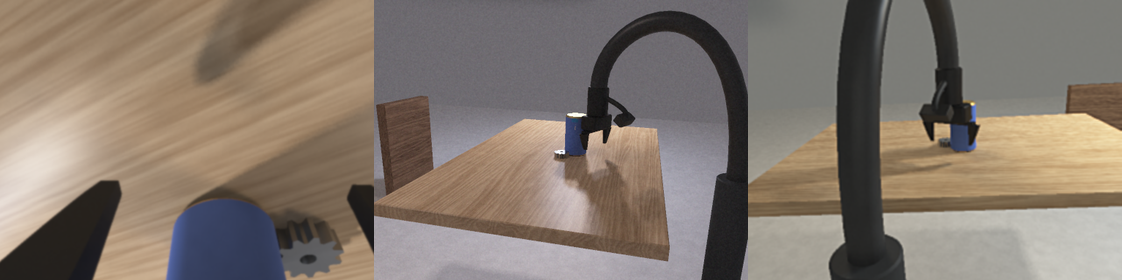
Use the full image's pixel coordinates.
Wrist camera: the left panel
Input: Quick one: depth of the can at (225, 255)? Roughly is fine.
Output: ~13 cm.
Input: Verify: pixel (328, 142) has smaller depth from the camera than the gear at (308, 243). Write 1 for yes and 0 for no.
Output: 1
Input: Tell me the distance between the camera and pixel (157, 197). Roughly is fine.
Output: ~17 cm.
